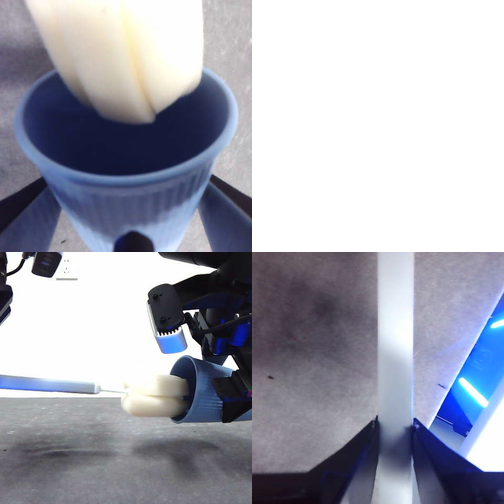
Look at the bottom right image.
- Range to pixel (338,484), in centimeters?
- It's 6.9 cm away.
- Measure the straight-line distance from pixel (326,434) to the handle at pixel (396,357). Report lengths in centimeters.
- Straight line: 15.0 cm.
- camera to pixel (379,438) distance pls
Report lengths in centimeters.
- Roughly 11.8 cm.
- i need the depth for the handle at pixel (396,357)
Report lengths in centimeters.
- I'd estimate 11.3 cm.
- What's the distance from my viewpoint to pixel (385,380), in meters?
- Roughly 0.115 m from the viewpoint.
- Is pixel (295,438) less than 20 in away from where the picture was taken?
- Yes
